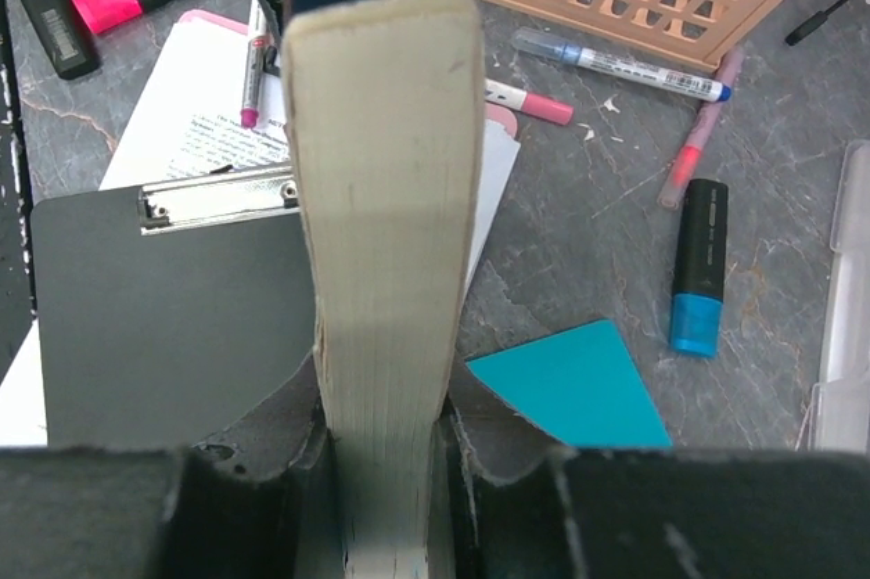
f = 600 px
(1) Suppose the book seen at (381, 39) got nudged directly toward the teal notebook. Would it move to the left or right in the image?
A. left B. right
Solution: B
(2) If you cropped rows off the bottom of the photo one at a time, which of the book or the teal notebook would disappear first?
A. the teal notebook B. the book
Solution: A
(3) Which half of the photo would a careless crop have to discard to lose the part of the black clipboard seen at (173, 297), right or left?
A. right B. left
Solution: B
(4) Does a tool sliding straight from the book to the teal notebook move toward the image's left edge?
A. yes B. no
Solution: B
